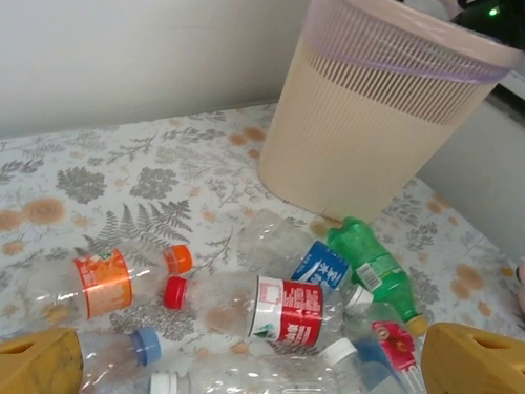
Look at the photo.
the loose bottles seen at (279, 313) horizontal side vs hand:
Right.
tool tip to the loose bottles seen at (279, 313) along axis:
0.237 metres.
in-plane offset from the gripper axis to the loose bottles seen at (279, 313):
0.030 metres to the right / 0.201 metres down.
